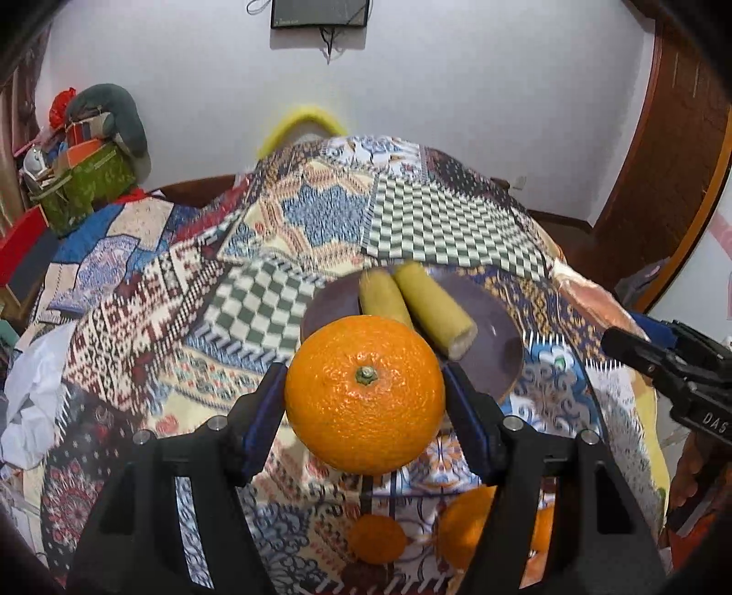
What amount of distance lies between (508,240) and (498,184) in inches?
20.56

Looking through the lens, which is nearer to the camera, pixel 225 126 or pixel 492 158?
pixel 225 126

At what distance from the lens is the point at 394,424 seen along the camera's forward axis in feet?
0.280

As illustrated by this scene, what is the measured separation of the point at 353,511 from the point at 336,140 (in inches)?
22.27

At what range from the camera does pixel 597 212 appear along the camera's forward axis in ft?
5.172

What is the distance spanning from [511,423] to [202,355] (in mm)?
204

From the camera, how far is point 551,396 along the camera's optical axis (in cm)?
19.6

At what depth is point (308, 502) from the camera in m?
0.136

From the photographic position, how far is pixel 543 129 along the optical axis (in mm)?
1177

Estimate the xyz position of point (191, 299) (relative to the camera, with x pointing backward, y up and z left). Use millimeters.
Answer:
(-231, -4, 166)

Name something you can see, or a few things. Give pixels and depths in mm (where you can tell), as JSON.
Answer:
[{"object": "wooden door", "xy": [677, 160]}, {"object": "patchwork cloth", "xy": [320, 220], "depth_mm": 363}, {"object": "dark round plate", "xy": [501, 353], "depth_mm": 219}]

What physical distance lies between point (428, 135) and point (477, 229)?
109.6 cm

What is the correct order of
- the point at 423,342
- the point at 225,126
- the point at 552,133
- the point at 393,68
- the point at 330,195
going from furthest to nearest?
the point at 552,133 > the point at 225,126 > the point at 393,68 > the point at 330,195 > the point at 423,342

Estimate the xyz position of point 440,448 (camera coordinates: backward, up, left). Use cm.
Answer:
(-17.4, -10.8, -5.2)

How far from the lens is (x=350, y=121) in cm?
113.9

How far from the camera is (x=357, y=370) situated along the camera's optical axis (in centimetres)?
9.1

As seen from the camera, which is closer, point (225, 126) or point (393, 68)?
point (393, 68)

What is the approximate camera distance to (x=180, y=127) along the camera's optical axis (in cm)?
96.2
